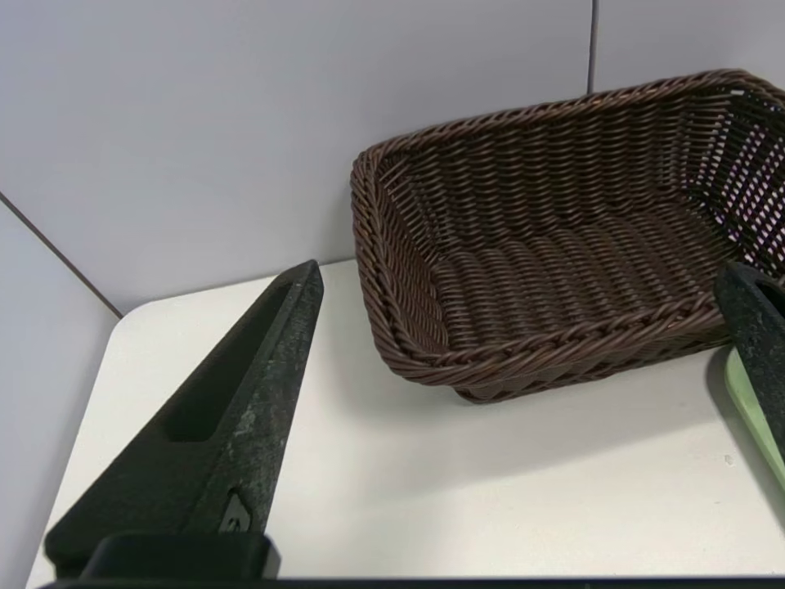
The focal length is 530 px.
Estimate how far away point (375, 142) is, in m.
0.37
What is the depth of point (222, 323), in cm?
41.3
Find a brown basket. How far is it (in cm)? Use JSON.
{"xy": [553, 218], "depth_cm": 41.9}
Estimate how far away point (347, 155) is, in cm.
37.4
